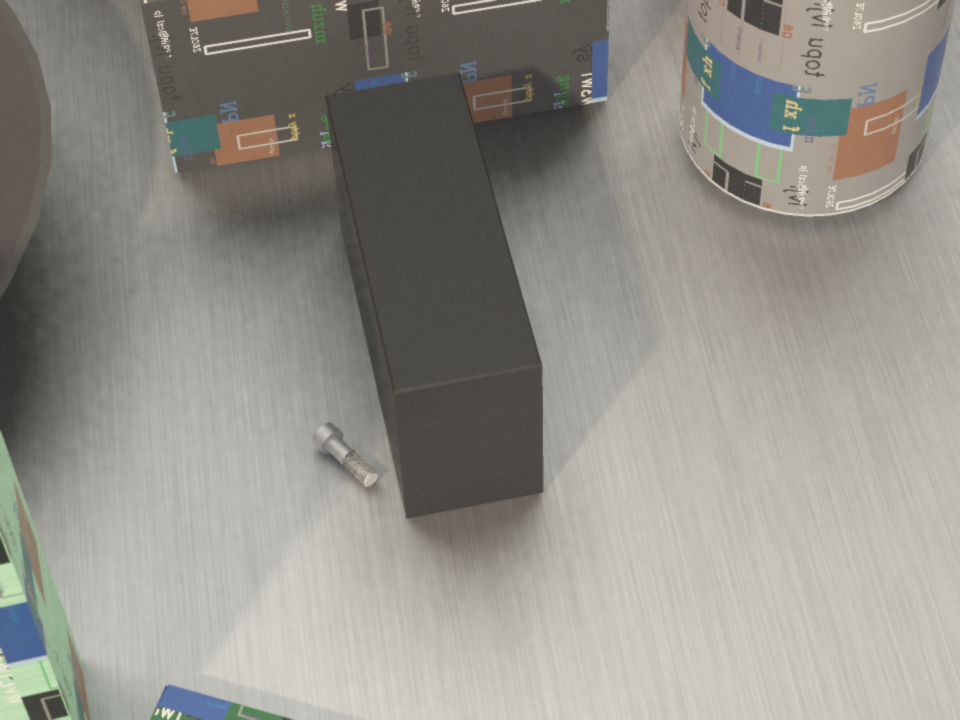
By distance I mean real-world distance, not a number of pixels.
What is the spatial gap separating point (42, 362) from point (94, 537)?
62 mm

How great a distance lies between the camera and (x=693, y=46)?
62.2 centimetres

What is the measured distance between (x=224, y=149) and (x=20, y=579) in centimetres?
22.8

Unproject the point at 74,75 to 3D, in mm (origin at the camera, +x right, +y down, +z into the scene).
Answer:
(-126, -89, 688)

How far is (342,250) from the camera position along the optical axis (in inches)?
25.31

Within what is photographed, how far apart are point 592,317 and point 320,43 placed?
0.110 m

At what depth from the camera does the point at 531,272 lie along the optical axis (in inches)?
25.05

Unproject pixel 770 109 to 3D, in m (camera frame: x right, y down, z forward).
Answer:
(0.080, -0.069, 0.609)

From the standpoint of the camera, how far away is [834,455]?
59.6 cm

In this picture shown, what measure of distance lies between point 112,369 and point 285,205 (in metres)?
0.075

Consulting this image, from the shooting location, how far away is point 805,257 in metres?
0.637

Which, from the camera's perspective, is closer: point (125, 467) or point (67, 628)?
point (67, 628)

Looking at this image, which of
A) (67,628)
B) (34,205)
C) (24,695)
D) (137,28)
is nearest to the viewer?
(24,695)

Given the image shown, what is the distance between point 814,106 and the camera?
60.4cm

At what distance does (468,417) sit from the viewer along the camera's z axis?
55.6 centimetres

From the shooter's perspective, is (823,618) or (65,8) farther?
(65,8)

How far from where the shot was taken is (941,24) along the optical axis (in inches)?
23.61

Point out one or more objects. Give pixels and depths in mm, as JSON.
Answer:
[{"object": "block", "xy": [437, 296], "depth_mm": 558}]
